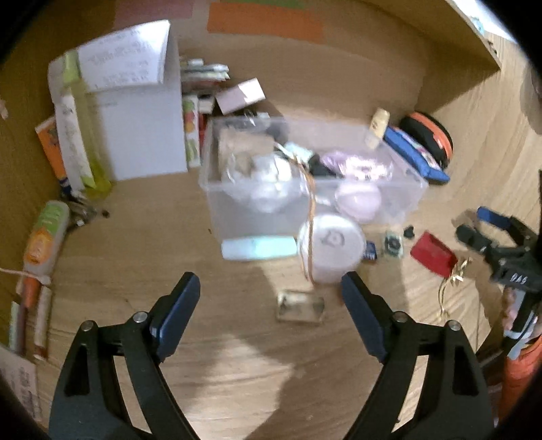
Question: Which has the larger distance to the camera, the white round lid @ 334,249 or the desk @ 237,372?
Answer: The white round lid.

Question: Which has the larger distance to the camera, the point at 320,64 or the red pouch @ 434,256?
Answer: The point at 320,64.

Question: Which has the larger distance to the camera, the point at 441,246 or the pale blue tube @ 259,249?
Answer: The point at 441,246.

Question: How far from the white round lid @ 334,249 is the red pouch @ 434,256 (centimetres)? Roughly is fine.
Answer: 15 centimetres.

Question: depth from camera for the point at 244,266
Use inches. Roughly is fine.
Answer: 7 inches.

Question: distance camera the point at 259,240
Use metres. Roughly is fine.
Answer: 0.19 metres.

